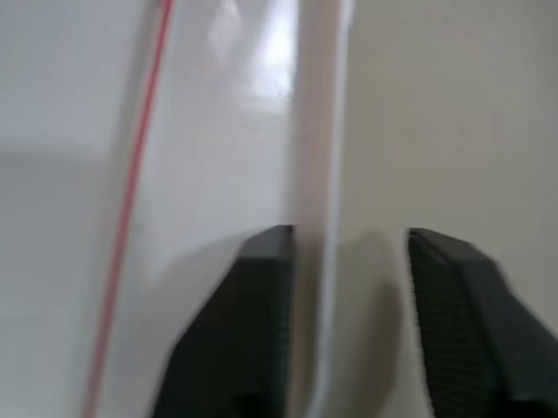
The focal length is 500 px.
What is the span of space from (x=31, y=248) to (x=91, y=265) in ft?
0.043

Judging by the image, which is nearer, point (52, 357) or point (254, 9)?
point (52, 357)

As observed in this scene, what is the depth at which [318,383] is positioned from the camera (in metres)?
0.096

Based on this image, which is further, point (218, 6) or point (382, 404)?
point (218, 6)

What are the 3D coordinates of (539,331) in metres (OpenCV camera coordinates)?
(0.035, 0.016, 0.064)

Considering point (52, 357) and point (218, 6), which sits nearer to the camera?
point (52, 357)

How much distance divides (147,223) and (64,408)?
39 mm

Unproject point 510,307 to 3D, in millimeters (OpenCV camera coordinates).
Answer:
(33, 14, 68)

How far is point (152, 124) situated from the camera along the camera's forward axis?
118mm

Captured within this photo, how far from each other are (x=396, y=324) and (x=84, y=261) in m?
0.066

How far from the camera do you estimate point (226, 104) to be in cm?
12.1

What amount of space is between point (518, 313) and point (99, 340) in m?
0.077

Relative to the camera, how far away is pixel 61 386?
97mm

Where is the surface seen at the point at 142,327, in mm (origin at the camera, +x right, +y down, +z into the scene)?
(-27, 24, 102)

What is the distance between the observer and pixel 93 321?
4.01 inches

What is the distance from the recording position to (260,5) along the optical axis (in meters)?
0.130

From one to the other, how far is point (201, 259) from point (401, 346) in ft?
0.149

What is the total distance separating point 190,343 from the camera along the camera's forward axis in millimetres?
67

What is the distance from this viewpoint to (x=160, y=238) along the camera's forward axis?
0.357 feet

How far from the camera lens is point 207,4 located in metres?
0.130

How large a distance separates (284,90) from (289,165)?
0.020m
